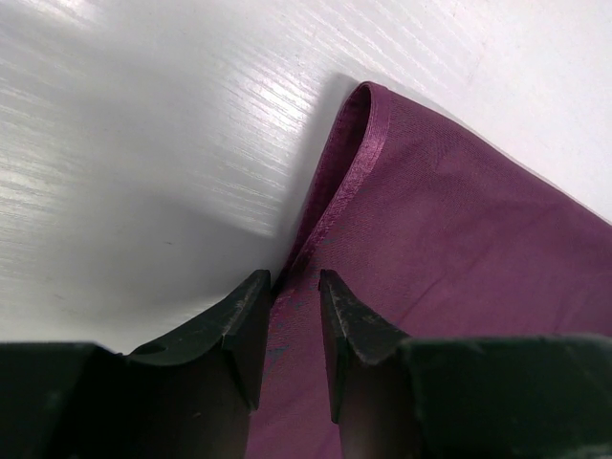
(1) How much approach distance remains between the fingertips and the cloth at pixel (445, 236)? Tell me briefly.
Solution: 0.034m ahead.
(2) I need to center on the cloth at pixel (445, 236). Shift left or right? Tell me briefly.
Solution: Pretty sure it's right.
